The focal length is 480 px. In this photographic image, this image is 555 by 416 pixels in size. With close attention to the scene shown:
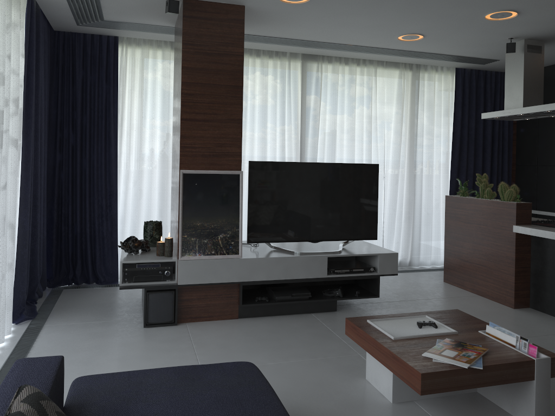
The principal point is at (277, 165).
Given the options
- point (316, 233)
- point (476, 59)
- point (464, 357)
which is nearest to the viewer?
point (464, 357)

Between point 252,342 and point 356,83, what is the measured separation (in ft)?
11.6

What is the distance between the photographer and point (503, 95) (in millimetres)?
6344

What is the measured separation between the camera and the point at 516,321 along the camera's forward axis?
13.1 ft

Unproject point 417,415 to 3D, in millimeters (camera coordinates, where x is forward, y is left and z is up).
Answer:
(2438, -714, -1274)

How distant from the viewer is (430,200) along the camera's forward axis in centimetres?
608

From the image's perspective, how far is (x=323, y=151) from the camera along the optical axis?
18.6 ft

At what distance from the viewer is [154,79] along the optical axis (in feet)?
16.8

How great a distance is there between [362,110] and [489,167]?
1.91 m

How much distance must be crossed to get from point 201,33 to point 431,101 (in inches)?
135

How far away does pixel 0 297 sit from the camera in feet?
10.3

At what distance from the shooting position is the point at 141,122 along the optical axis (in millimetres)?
5077

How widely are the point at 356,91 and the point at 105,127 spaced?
9.62 feet

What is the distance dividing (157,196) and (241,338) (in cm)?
223

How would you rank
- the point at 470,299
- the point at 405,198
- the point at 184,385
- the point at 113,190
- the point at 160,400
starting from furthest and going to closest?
the point at 405,198
the point at 113,190
the point at 470,299
the point at 184,385
the point at 160,400

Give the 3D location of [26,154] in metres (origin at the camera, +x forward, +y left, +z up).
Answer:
(3.81, 2.00, 0.09)

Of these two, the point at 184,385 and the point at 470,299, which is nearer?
the point at 184,385

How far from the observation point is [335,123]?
5683 millimetres

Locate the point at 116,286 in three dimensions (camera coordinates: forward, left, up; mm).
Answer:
(4805, 1618, -1220)

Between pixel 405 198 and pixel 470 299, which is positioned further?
pixel 405 198

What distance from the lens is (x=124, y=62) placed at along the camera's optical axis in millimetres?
5027

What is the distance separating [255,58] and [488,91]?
10.3ft

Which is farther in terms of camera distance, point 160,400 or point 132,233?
point 132,233
